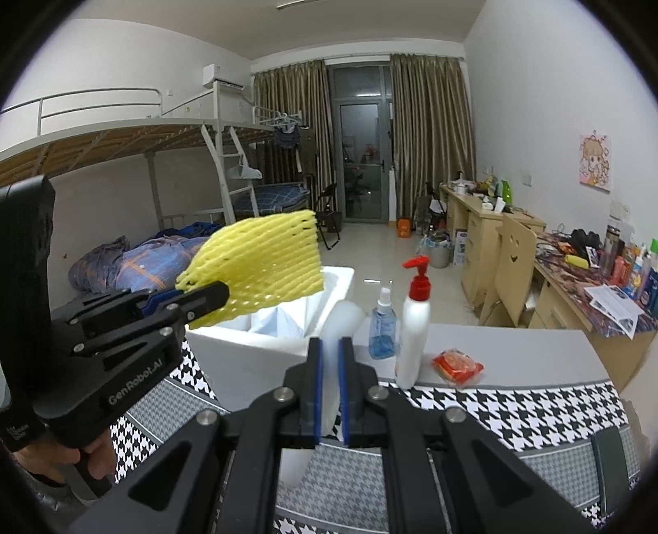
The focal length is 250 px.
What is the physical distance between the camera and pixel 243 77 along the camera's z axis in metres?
2.84

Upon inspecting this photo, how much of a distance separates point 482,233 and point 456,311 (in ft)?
2.03

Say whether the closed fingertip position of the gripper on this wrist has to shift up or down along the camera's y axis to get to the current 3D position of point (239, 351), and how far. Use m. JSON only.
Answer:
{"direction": "down", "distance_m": 0.034}

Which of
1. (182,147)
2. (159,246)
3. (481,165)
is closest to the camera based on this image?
(159,246)

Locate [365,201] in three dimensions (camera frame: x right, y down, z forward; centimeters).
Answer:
(55.6, -122.9, 379.6)

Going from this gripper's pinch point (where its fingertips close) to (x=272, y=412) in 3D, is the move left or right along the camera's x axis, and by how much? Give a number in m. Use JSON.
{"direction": "left", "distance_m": 0.018}

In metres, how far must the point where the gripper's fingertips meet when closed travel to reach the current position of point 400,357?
0.23

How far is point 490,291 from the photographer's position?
127.3 centimetres

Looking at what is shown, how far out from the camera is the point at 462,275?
6.546 ft

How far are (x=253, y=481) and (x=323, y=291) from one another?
32.2 centimetres

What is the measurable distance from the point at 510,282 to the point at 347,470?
111.1 cm

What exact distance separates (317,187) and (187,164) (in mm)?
1948

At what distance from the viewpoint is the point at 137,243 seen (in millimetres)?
1882

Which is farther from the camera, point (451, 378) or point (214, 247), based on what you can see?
point (451, 378)

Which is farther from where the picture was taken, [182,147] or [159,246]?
[182,147]

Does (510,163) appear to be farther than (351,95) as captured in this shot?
No

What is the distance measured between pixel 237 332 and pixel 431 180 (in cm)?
364.4

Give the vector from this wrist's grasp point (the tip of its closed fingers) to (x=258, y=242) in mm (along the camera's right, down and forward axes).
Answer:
(-53, -63, 47)

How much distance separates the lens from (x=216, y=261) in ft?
0.54

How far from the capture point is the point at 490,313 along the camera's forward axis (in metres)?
1.25

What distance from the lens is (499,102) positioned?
1.67 meters

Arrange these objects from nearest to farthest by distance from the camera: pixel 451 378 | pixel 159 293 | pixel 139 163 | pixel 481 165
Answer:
1. pixel 159 293
2. pixel 451 378
3. pixel 139 163
4. pixel 481 165

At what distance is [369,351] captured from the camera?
42.0 centimetres

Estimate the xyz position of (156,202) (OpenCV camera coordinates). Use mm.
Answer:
(-1773, -790, 2044)

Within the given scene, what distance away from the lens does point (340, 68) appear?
9.404ft

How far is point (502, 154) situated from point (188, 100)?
3.08 meters

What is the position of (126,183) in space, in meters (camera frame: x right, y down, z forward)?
(-1.889, -0.895, 1.645)
